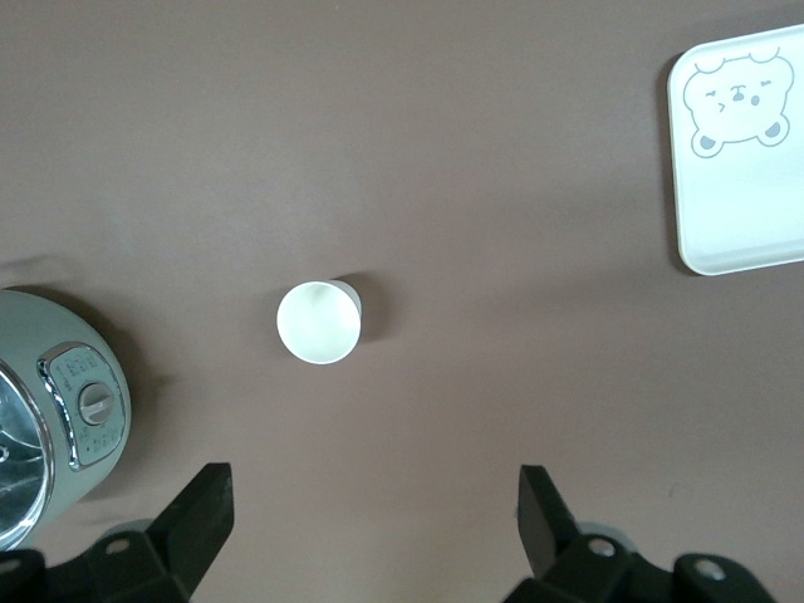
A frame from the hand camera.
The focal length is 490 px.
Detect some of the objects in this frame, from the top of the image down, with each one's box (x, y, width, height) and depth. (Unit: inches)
white bear tray: [668, 25, 136, 250]; 18.5 in
white cup: [276, 280, 86, 84]; 17.5 in
white kitchen appliance: [0, 290, 131, 260]; 17.2 in

